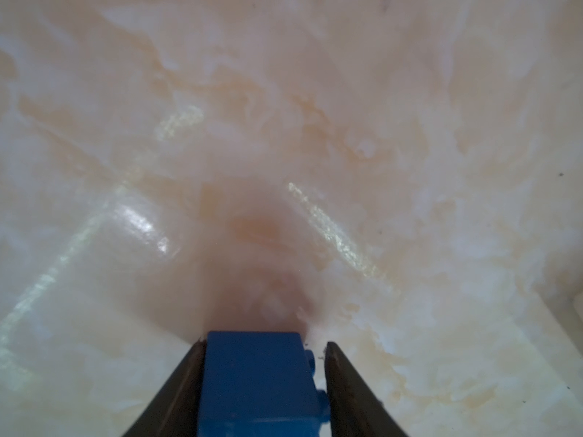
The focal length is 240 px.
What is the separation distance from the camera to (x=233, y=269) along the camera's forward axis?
0.089 meters

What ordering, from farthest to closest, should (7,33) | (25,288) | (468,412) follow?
1. (468,412)
2. (25,288)
3. (7,33)

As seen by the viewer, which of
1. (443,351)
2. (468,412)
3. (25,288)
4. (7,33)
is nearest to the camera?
(7,33)

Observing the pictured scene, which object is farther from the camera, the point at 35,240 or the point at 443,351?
the point at 443,351

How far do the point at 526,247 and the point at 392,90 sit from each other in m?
0.091

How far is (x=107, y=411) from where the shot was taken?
10.0 centimetres

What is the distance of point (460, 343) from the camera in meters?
0.131

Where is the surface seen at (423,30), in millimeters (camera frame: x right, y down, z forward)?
(38, -52, 76)

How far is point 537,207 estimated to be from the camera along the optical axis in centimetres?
10.9

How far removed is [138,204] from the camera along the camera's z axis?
0.241 ft

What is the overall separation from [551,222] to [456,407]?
0.106 metres

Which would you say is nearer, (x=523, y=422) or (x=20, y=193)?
(x=20, y=193)

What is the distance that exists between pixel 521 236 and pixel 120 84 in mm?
157

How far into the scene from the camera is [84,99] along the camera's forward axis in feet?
0.200

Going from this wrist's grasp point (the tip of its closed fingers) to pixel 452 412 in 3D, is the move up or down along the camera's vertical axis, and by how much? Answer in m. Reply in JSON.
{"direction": "down", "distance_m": 0.054}

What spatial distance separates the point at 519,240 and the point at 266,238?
0.352 ft

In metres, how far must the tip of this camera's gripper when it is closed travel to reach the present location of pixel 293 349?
0.011

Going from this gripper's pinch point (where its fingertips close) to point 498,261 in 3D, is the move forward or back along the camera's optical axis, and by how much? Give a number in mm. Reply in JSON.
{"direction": "forward", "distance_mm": 22}

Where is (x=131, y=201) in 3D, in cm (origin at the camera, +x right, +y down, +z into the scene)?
(-5.1, -0.5, 7.3)

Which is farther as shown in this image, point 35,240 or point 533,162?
point 533,162

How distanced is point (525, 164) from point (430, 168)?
0.038 metres

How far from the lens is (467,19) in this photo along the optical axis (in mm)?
78

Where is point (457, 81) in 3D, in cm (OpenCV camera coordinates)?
(5.2, -4.1, 8.4)

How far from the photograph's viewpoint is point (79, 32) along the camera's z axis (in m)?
0.056

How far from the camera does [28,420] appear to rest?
0.092m

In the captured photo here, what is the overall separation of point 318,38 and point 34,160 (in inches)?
3.46

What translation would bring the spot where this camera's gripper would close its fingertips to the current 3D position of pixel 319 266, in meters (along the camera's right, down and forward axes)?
(0.021, -0.032, 0.003)
